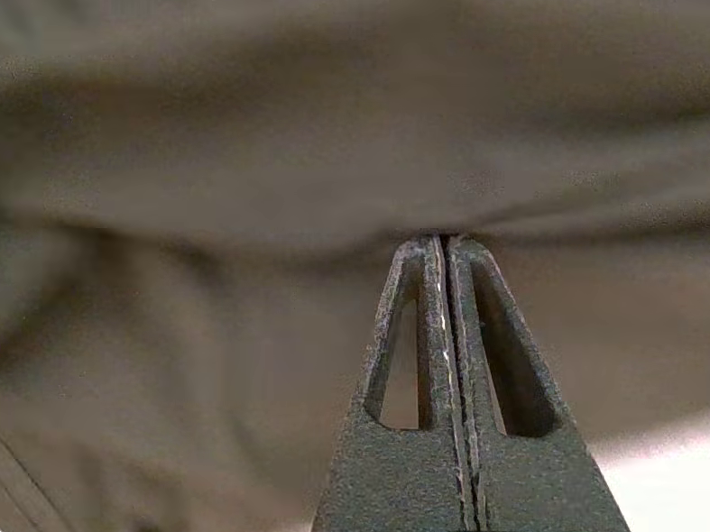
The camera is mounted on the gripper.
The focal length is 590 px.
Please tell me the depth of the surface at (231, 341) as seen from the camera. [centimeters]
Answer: 14.8 cm
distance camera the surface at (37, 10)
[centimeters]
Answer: 13.6 cm
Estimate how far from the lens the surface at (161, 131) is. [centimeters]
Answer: 14.1 cm
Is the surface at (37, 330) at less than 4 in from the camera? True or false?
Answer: false
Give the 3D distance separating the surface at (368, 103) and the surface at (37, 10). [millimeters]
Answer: 76 mm
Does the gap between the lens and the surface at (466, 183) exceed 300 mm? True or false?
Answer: false
